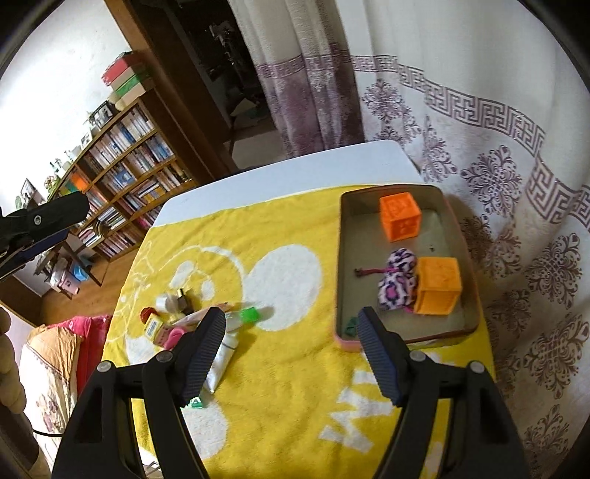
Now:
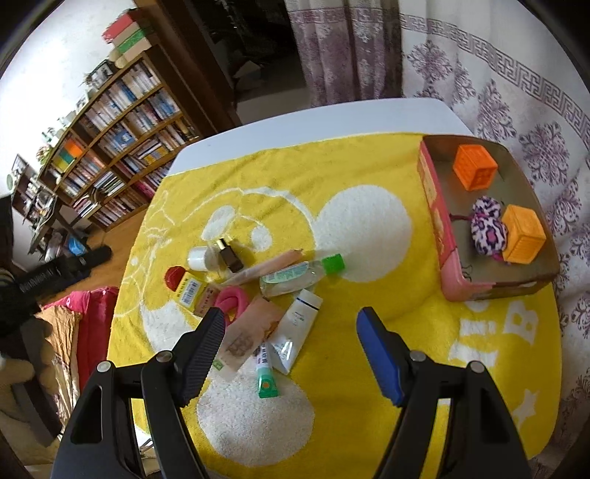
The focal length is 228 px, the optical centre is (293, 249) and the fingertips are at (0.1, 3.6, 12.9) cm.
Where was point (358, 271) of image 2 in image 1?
[270, 321]
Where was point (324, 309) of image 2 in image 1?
[239, 349]
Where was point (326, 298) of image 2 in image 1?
[242, 341]
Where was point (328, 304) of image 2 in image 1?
[243, 346]
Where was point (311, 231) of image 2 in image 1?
[242, 286]
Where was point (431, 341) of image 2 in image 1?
[322, 385]
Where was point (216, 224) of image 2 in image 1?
[180, 276]
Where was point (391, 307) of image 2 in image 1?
[290, 352]
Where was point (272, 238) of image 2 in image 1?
[215, 290]
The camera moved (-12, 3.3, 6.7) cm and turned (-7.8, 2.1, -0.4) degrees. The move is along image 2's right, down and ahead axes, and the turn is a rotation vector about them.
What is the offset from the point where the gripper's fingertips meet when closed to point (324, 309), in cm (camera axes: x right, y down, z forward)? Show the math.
Same point in image 1: (239, 349)
Lens distortion: too large to triangulate
Estimated depth ≈ 24.1 cm
Right of the camera ≈ 3.3 cm
Down from the camera ≈ 6.6 cm
From the fingertips = (right, down, depth) - fingertips = (3.3, 6.6, 24.1) - (0.1, 3.6, 12.9) = (3.2, 3.0, 11.2) cm
Would the fingertips close on that exact spot? no
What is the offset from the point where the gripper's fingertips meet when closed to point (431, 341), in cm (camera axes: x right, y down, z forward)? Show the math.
Same point in image 1: (322, 385)
Lens distortion: too large to triangulate
Estimated depth ≈ 19.4 cm
Right of the camera ≈ 14.5 cm
Down from the camera ≈ 9.7 cm
From the fingertips = (right, down, depth) - fingertips = (14.5, 9.7, 19.4) - (0.1, 3.6, 12.9) = (14.4, 6.1, 6.5) cm
Would the fingertips close on that exact spot? no
